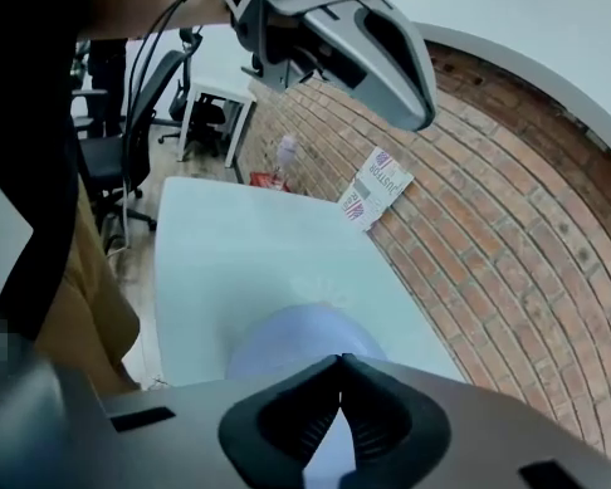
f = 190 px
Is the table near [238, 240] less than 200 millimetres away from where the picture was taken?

no

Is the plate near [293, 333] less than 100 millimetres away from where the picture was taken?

no

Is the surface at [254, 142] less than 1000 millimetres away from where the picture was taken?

no

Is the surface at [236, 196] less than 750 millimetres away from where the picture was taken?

yes

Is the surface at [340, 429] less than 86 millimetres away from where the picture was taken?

no

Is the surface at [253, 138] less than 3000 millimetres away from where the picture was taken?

yes

